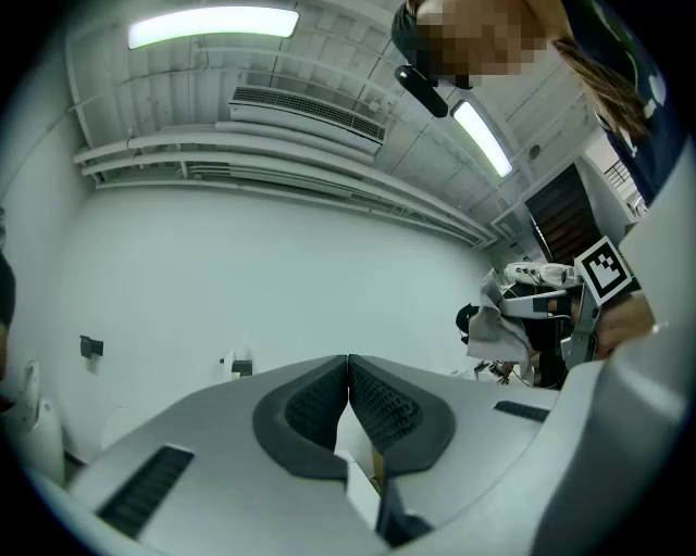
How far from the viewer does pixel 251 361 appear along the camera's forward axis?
2.904 feet

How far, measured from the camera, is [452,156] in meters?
1.608

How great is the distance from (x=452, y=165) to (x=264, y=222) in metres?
2.394

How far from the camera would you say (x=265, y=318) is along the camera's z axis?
3.457 feet

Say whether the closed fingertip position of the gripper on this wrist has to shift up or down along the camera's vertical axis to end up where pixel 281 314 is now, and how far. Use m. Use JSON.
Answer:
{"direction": "down", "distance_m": 0.228}

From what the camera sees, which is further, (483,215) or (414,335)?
(483,215)

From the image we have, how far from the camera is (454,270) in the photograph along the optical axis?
2264 millimetres

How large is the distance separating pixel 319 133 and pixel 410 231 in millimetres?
1639

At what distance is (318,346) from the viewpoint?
1110 millimetres

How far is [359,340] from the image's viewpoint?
1245 mm

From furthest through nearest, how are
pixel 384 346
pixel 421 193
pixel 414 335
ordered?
pixel 421 193 > pixel 414 335 > pixel 384 346

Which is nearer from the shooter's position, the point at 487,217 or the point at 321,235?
the point at 321,235

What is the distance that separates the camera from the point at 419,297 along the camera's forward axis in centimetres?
169.5

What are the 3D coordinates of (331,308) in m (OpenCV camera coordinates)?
(-0.131, 0.266, 1.268)

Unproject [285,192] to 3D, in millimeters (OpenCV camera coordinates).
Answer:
(-612, -812, 1458)

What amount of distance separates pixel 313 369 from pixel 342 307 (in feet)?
4.074

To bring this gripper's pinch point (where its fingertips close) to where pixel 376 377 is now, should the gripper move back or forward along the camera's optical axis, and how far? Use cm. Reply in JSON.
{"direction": "back", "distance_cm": 3.3}

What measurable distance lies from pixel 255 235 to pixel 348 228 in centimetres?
92.5

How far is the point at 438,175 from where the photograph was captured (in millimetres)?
1898

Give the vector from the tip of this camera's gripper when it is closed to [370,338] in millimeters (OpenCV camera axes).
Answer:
(176, 464, 1175)

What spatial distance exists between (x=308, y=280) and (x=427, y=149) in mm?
2009

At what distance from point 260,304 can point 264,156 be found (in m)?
1.227

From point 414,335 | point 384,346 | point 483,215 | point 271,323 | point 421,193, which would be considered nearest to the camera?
point 271,323

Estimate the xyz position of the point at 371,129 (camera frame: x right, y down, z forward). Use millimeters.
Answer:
(211, -1308, 1180)

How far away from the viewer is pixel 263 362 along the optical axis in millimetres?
933

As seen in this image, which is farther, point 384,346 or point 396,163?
point 396,163

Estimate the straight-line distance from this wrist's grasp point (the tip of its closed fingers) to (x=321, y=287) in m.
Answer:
1.226
